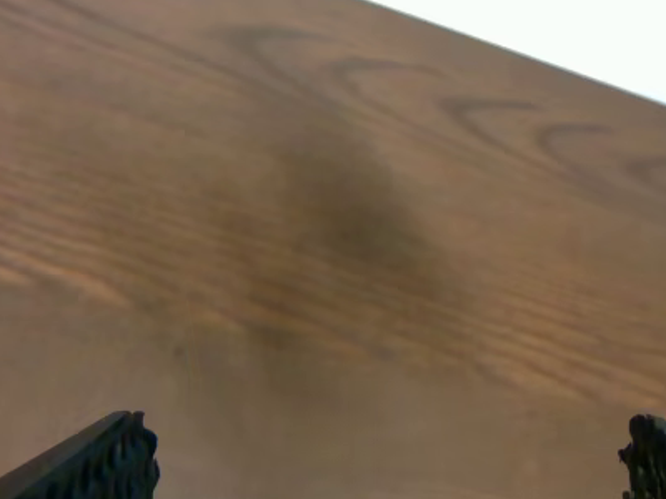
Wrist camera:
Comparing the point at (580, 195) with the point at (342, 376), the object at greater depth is the point at (580, 195).
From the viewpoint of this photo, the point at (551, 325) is 0.419 m away.
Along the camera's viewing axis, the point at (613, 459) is 0.381 m out.
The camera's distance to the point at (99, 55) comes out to 0.447 m.
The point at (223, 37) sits 0.478 m from the camera.
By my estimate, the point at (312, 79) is 0.478 m from the camera.
